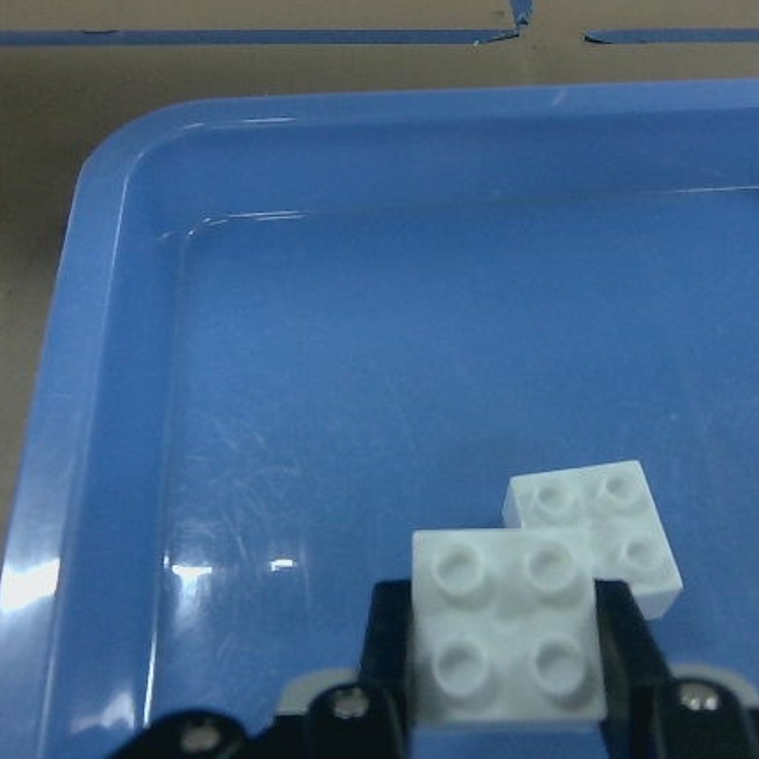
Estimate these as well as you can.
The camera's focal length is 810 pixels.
Question: Based on the image, is the white block seen at (x=504, y=622) less than 2.6 inches across?
Answer: Yes.

Question: Moving the tray seen at (x=344, y=310) horizontally to reach the white block seen at (x=504, y=622): right or left?
Answer: Right.

Question: To place the tray seen at (x=344, y=310) at the white block seen at (x=504, y=622), would a person move it down or up in the picture?
Answer: Down.

Question: If the gripper picked up the white block seen at (x=504, y=622), would it bring it closer to the camera or farther from the camera to place it at the tray seen at (x=344, y=310)?
Answer: Farther.

